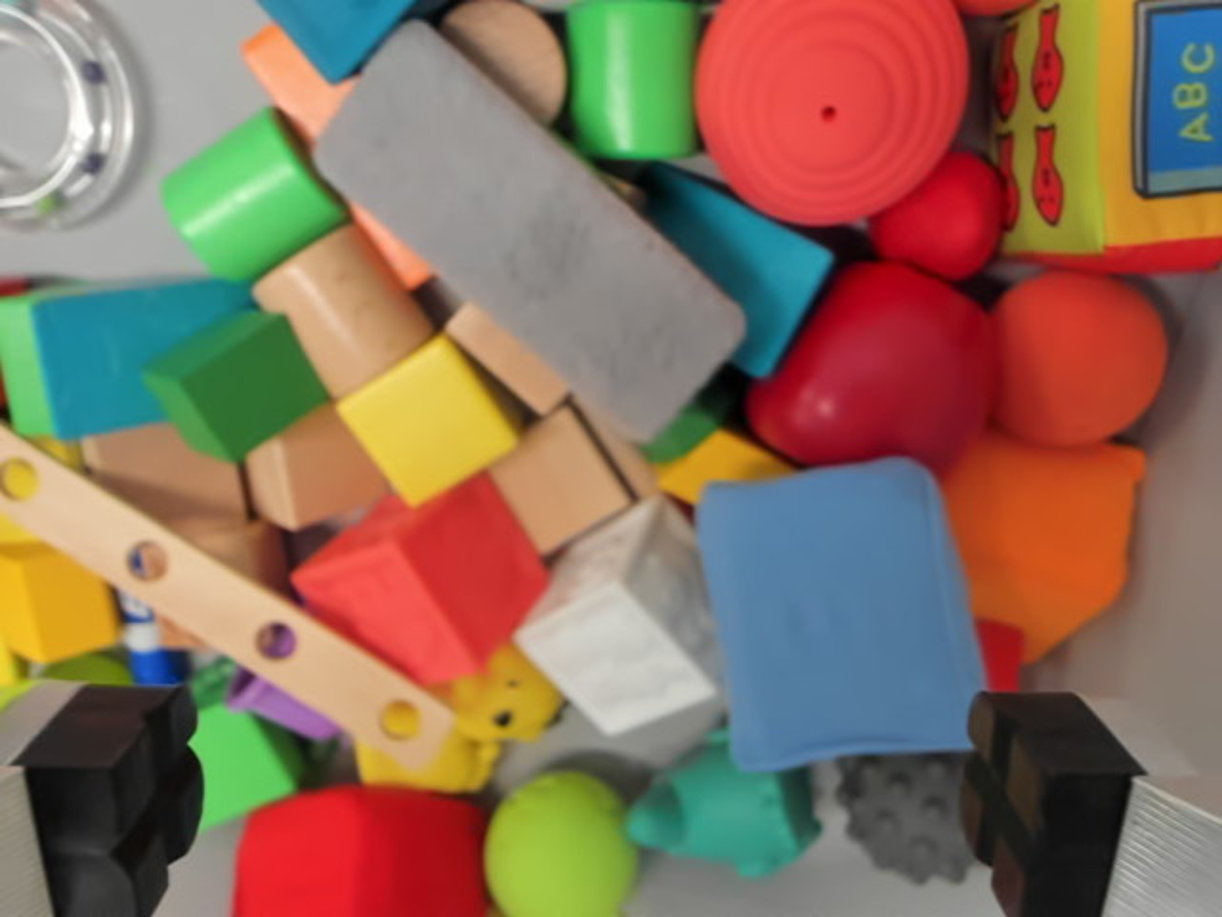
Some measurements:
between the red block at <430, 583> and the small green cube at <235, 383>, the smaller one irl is the small green cube.
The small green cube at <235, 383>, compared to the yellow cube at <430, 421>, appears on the left side in the image.
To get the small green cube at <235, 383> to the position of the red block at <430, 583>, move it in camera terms 2.4 inches right, 2.6 inches down and 0.4 inches forward.
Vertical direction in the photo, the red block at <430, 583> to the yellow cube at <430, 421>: up.
